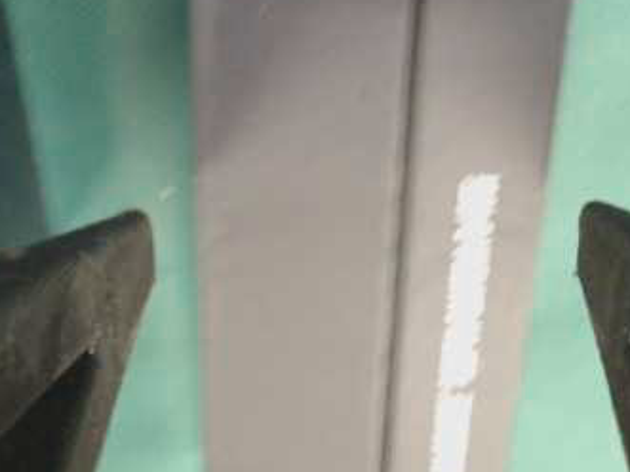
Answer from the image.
Prompt: Of the spot at <440, 6> and the spot at <27, 71>, which one is farther from the camera?
Response: spot at <27, 71>

Prompt: camera to the spot at <151, 389> distance pls
I need it in centimeters. Round it. Leave out the unit.
Response: 32

Prompt: Can you tell how far the spot at <429, 181> is from the camera? I need it in centimeters. Round it. Leave out the unit.
Response: 18

Prompt: Camera distance of the spot at <448, 33>? I need it in centimeters. Round it. Leave out the unit.
Response: 17

Prompt: What's the length of the vector from the spot at <440, 6> to the spot at <151, 389>? I need it in centimeters. Round it. Leave out the unit.
Response: 18

Prompt: How far does the spot at <412, 65> lie from the point of view of this shot? I need it in centimeters. Round it. Leave out the unit.
Response: 17

Prompt: Camera-to-spot at <423, 88> range? I need it in centimeters. Round it. Leave out the unit.
Response: 17

